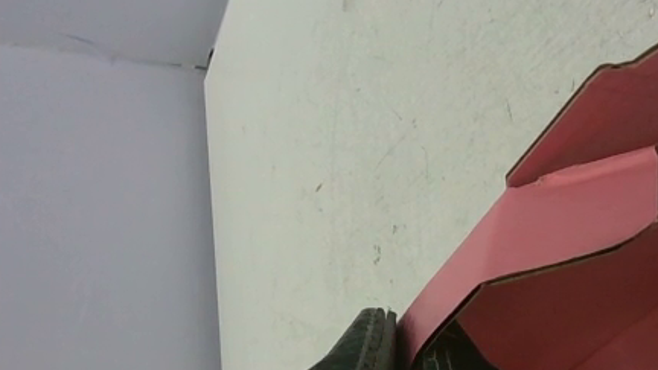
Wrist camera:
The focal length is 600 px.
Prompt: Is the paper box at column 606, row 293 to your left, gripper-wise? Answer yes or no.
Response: No

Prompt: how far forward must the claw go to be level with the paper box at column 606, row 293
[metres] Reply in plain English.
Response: Counting only the direction the gripper points, the paper box at column 606, row 293 is ahead of the jaw tips by 0.007 metres.

